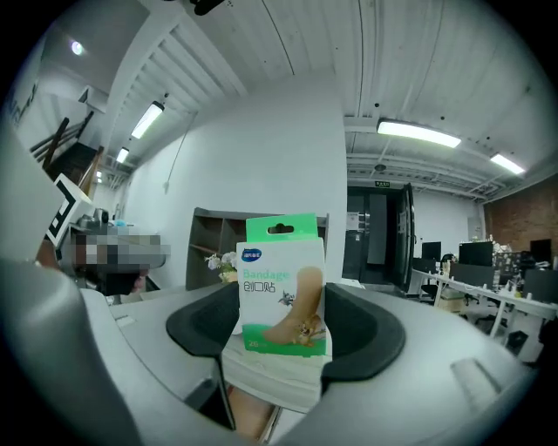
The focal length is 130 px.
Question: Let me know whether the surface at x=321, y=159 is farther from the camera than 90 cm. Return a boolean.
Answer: false

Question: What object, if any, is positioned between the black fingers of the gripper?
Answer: A white and green box of bandages is between the gripper's fingers.

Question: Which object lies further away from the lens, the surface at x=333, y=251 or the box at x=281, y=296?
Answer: the surface at x=333, y=251

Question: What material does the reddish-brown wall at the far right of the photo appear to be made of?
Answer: The wall appears to be made of brick.

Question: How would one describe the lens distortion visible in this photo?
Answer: Strong fisheye distortion with dark corners

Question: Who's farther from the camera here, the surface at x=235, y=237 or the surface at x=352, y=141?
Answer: the surface at x=352, y=141

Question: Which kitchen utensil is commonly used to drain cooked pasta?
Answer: A colander

